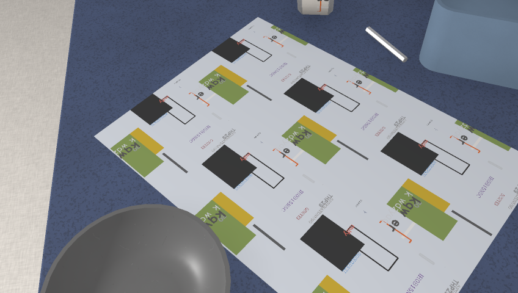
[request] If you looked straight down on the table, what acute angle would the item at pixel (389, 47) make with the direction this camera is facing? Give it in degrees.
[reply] ~26 deg
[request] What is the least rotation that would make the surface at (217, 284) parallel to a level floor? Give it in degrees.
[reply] ~54 deg
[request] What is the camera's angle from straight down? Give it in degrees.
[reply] ~38 deg
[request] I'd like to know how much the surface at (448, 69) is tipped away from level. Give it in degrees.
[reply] ~90 deg
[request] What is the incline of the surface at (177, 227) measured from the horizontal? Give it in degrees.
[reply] ~56 deg
